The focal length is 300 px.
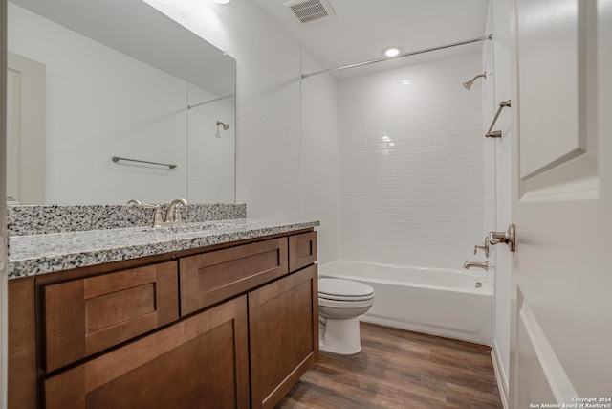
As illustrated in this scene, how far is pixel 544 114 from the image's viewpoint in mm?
415

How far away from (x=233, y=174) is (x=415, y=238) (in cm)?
203

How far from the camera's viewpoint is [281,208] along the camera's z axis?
240cm

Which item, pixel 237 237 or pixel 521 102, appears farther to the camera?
pixel 237 237

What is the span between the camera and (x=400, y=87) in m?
3.10

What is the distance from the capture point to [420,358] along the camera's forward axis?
194 cm

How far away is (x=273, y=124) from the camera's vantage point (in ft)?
7.57

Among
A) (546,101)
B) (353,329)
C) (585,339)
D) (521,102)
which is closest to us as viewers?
(585,339)

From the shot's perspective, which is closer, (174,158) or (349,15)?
(174,158)

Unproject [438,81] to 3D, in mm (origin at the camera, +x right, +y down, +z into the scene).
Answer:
(1301, -1202, 2934)

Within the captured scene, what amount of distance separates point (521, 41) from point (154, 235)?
3.60ft

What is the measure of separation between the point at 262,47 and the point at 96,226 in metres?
1.69

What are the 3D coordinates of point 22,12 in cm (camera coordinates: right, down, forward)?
(-99, -67, 104)

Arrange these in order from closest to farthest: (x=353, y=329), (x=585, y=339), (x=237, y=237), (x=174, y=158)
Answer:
(x=585, y=339)
(x=237, y=237)
(x=174, y=158)
(x=353, y=329)

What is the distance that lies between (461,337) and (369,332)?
66 cm

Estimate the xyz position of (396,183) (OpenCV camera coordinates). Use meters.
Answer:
(0.95, -0.22, 3.15)

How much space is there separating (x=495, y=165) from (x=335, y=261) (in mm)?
1830

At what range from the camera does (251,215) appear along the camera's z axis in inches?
80.6

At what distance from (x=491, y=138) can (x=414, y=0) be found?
44.8 inches

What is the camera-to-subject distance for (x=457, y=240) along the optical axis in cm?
288

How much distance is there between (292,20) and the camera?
2.29 meters

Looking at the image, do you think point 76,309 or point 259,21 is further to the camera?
point 259,21

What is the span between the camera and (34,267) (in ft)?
1.88
